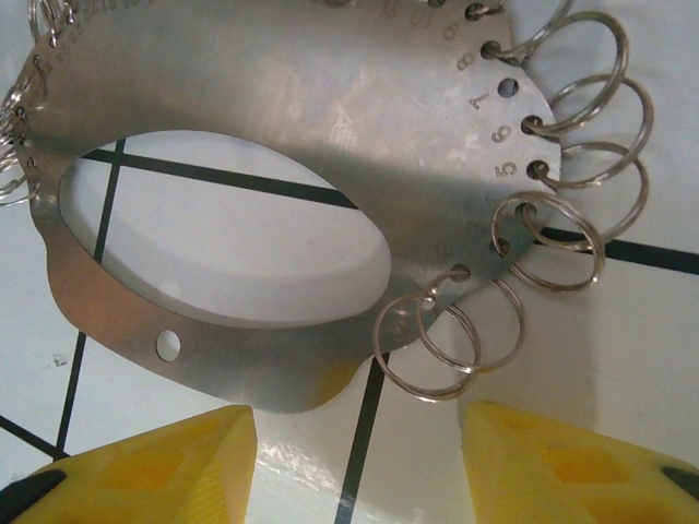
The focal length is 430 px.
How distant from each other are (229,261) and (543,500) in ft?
0.303

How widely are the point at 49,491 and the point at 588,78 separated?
11.9 centimetres

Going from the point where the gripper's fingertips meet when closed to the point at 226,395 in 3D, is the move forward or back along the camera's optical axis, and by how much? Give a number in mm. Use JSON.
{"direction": "forward", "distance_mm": 25}

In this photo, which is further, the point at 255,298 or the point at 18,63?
the point at 18,63

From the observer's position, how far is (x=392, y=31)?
104 mm

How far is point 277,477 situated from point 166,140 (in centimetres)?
10.2

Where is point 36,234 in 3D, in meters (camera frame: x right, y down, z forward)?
(-0.111, -0.011, 0.151)

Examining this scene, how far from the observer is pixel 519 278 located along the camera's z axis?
0.299ft

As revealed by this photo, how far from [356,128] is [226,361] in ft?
0.233

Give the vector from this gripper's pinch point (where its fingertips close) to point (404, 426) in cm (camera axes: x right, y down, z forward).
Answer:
(1.1, 0.3, 0.7)

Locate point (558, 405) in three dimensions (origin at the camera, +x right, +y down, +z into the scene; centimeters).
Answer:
(4.3, 2.9, 8.8)

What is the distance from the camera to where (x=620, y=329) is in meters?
0.085

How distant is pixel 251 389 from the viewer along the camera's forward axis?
0.378 ft

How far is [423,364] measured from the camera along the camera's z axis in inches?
3.89

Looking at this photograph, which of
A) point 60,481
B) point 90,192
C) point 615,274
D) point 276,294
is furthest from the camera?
point 90,192

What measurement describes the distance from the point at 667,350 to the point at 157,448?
0.310 feet

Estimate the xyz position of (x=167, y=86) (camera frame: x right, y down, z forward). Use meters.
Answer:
(-0.055, -0.054, 0.129)

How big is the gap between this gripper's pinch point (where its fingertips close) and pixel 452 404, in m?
0.021

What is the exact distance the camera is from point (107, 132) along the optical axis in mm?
137

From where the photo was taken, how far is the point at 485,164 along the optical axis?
0.311 ft

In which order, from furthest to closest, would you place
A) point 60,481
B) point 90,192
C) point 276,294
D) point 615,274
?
1. point 90,192
2. point 276,294
3. point 615,274
4. point 60,481

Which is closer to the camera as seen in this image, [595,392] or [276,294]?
[595,392]

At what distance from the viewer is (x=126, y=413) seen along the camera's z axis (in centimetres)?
13.2

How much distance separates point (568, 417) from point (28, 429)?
0.169 meters

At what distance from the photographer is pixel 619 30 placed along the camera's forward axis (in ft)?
0.286

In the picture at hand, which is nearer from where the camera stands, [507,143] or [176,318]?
[507,143]

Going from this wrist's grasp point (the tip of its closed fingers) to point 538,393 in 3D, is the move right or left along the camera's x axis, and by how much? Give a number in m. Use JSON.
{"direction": "right", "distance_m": 0.038}
